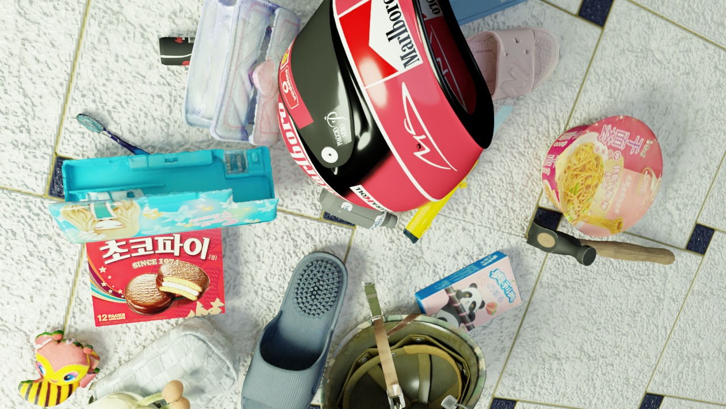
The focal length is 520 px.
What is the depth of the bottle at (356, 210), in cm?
70.3
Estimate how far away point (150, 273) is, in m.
0.631
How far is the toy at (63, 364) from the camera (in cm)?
64.2
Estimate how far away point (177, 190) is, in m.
0.519
